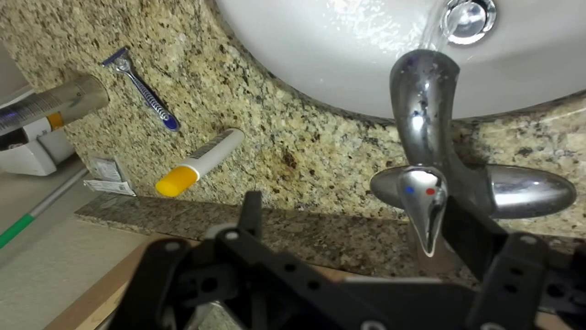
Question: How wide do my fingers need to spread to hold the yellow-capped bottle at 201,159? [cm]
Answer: approx. 2.9 centimeters

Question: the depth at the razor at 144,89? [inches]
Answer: approx. 17.8 inches

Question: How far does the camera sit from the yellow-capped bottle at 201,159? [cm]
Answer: approx. 35.6 centimeters

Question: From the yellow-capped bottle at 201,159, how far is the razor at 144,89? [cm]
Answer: approx. 17.0 centimeters

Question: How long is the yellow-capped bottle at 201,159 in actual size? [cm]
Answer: approx. 11.7 centimeters

